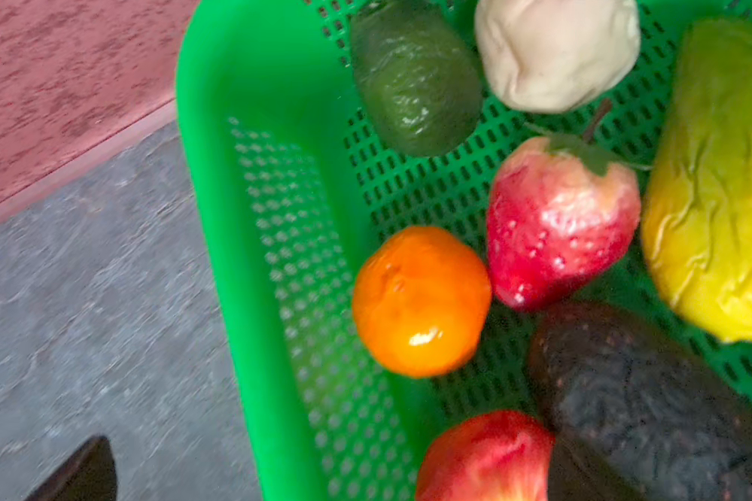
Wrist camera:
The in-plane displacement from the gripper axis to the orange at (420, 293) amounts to 43 mm right and 49 mm down.
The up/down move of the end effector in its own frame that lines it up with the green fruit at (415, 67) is 29 mm up.
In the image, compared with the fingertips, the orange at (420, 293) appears higher.
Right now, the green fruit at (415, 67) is 162 mm from the gripper tips.
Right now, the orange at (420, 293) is 127 mm from the gripper tips.
